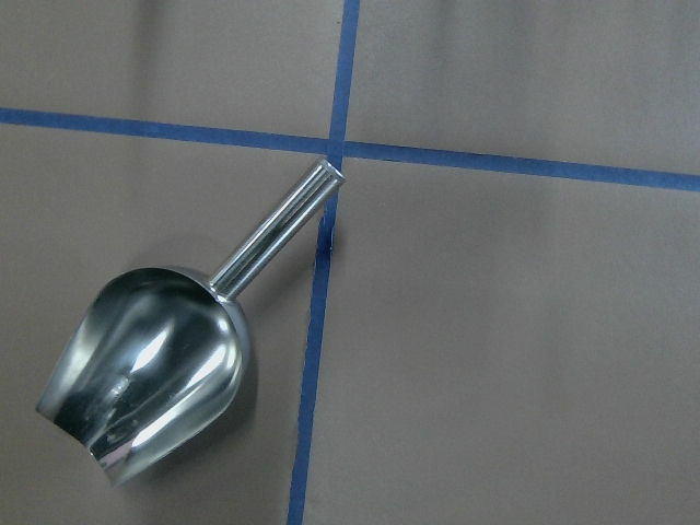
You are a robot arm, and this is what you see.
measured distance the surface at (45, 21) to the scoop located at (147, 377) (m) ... 0.24
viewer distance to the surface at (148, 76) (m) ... 0.33
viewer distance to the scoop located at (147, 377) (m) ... 0.31
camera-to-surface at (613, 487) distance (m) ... 0.32
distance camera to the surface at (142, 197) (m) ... 0.33
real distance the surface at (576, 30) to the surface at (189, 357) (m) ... 0.32
